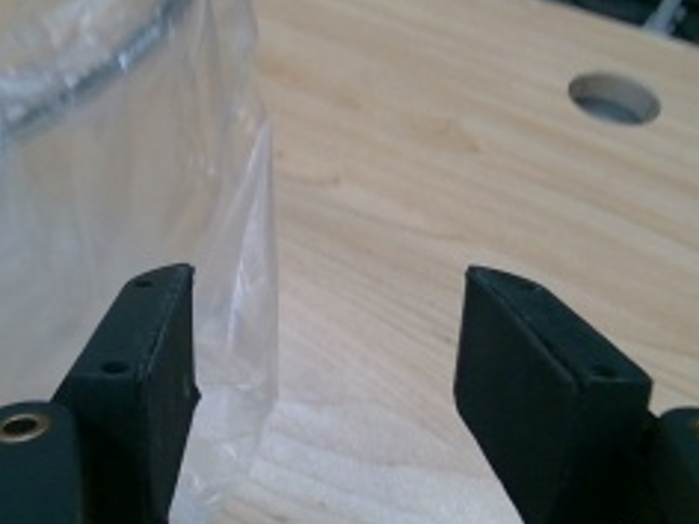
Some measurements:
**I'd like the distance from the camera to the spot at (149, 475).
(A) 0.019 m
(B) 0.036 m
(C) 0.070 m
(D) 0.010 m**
C

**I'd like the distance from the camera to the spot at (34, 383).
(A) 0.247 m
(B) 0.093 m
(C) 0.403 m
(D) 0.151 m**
A

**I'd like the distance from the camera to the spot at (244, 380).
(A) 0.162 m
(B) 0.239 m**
B

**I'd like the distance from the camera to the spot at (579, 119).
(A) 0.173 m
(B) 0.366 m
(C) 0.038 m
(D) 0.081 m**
B

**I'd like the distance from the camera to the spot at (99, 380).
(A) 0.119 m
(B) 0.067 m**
B

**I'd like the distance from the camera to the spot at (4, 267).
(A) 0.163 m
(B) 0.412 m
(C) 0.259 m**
C

